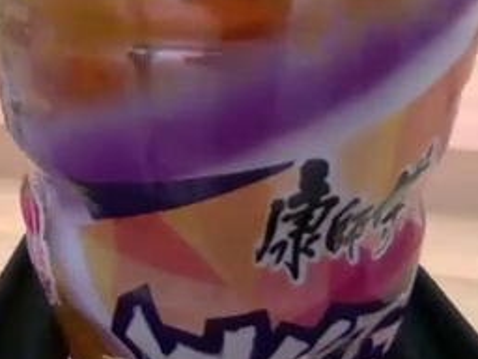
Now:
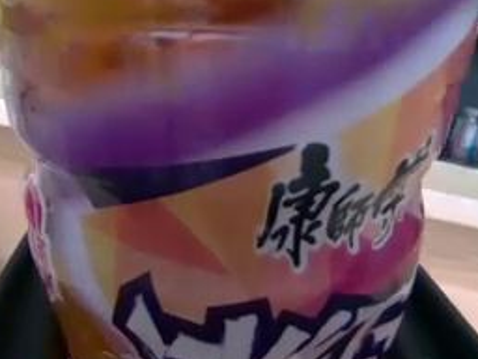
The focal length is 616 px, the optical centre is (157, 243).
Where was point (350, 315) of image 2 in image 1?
on the gripper
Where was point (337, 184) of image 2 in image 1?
on the gripper
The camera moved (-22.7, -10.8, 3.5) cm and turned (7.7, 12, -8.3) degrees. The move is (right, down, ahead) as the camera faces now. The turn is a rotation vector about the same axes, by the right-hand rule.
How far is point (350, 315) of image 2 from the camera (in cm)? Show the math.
Same point in image 1: it moves with the camera, so can't triangulate
Estimated depth: about 7.8 cm
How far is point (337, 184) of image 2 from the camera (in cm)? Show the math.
Same point in image 1: it moves with the camera, so can't triangulate
Estimated depth: about 6.7 cm
